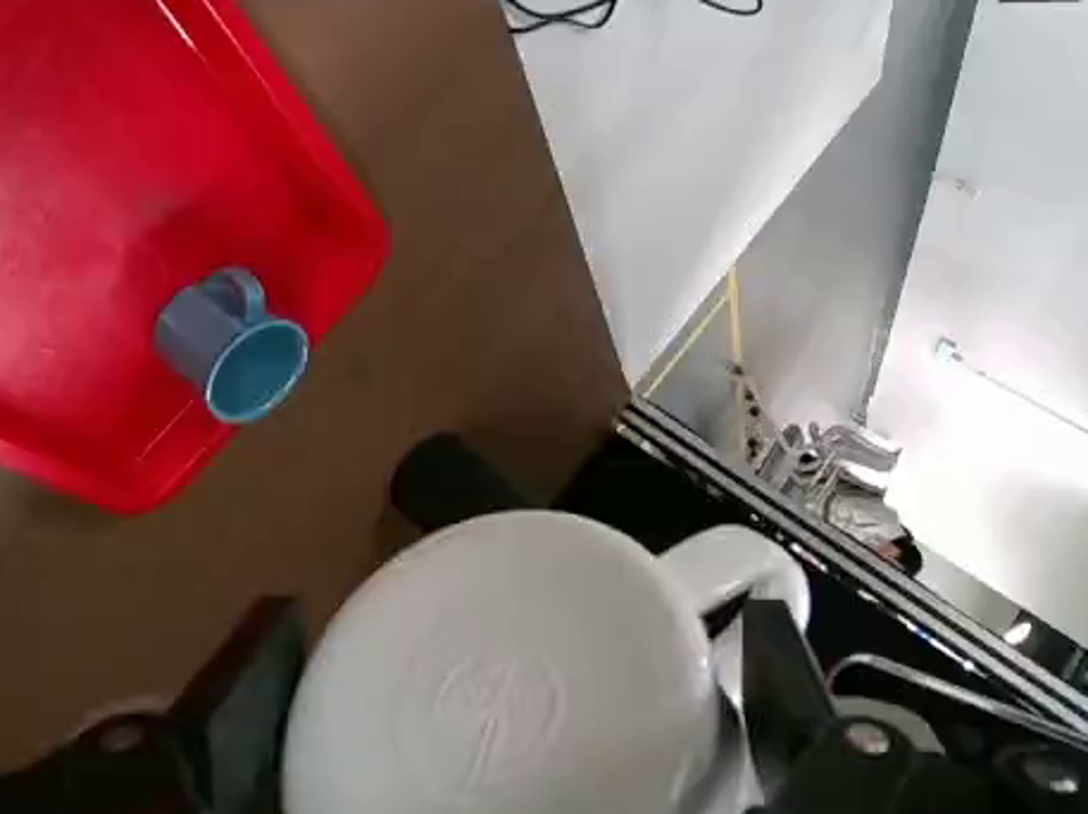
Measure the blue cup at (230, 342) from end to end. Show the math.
True size: about 9.4 cm
Opposite edges: (180, 290), (283, 399)
Size in pixels = sqrt((283 - 180)^2 + (399 - 290)^2) = 150 px
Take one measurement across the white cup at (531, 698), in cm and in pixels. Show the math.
True size: about 6.4 cm
Opposite edges: (296, 698), (734, 698)
Size in pixels = 734 - 296 = 438 px
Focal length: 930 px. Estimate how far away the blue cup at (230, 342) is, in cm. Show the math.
Depth = focal length * true size / size in pixels = 930 * 9.4 / 150 = 58.3 cm
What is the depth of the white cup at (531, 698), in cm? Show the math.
Depth = focal length * true size / size in pixels = 930 * 6.4 / 438 = 13.6 cm
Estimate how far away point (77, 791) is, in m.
0.092
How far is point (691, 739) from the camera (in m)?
0.125
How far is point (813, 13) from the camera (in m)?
1.181
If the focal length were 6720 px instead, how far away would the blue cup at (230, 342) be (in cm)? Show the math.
Depth = focal length * true size / size in pixels = 6720 * 9.4 / 150 = 421.1 cm
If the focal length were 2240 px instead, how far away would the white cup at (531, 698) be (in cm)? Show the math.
Depth = focal length * true size / size in pixels = 2240 * 6.4 / 438 = 32.7 cm
